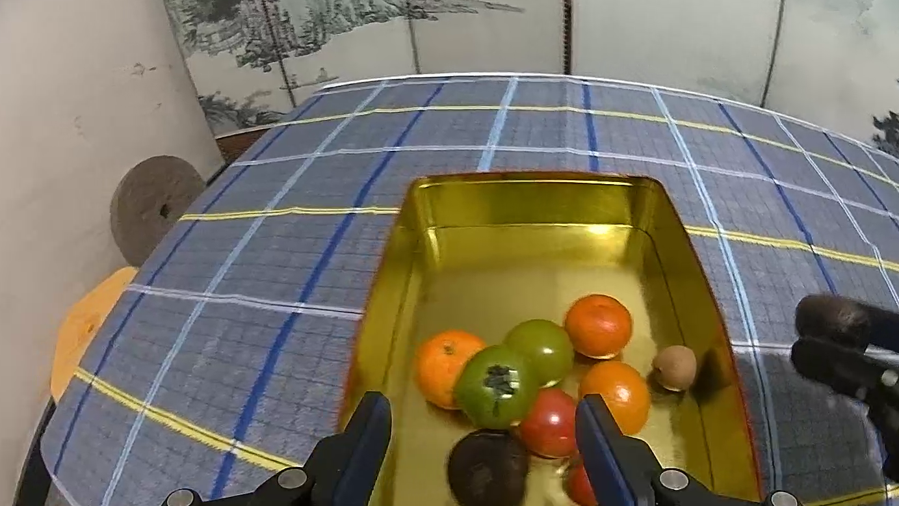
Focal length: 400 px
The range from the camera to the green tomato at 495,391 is 6 inches.
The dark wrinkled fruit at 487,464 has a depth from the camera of 6 inches.
